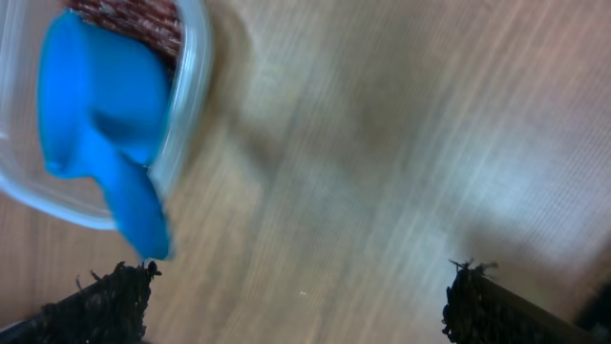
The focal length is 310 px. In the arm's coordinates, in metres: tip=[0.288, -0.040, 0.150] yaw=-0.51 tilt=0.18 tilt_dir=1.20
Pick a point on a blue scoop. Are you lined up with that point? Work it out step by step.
Blue scoop: pixel (102, 77)
Where the gripper would land: (309, 164)
Offset right in the image ≈ -0.097 m
Offset up in the image ≈ 0.064 m
Image right, in the arm's axes = (cos(yaw), sin(yaw)) = (cos(-0.51), sin(-0.51)) = (0.873, -0.488)
Image up, in the arm's axes = (-sin(yaw), cos(yaw)) = (0.488, 0.873)
Move = offset right · image right + offset up · image up = -0.097 · (0.873, -0.488) + 0.064 · (0.488, 0.873) = (-0.053, 0.103) m
Goal = tip + move = (0.288, -0.040) + (-0.053, 0.103) = (0.235, 0.063) m
Distance to move = √((-0.053)² + 0.103²) = 0.116 m
Lined up (within 0.02 m)? 0.116 ≥ 0.02, so no
